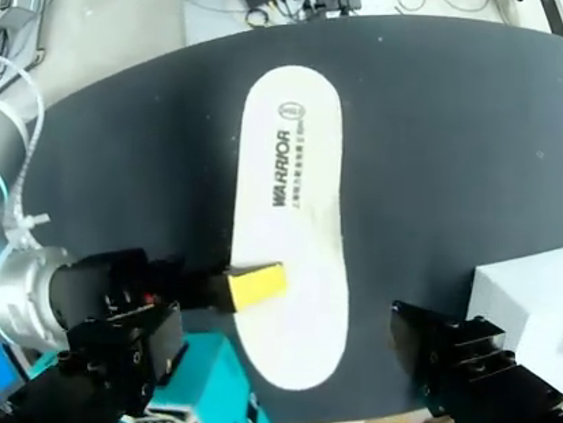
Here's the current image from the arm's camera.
The estimated depth of pixel (475,288) from the camera is 35.8 cm.
Seen from the camera, of the insole seen at (292,214) and pixel (120,60) the further one is pixel (120,60).
Relative to the camera, pixel (481,75) sits at a depth of 29.3 cm.
Looking through the camera, pixel (217,247) is about 38.1 cm away.
The estimated depth of pixel (184,68) from the camera is 32.8 cm.
